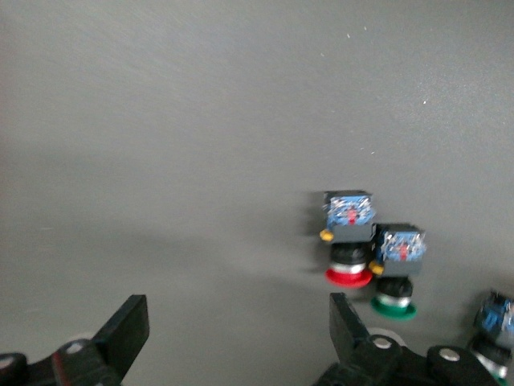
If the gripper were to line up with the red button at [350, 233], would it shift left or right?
Right.
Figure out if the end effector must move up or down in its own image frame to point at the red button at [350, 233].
Up.
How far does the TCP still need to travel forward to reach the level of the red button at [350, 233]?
87 mm.
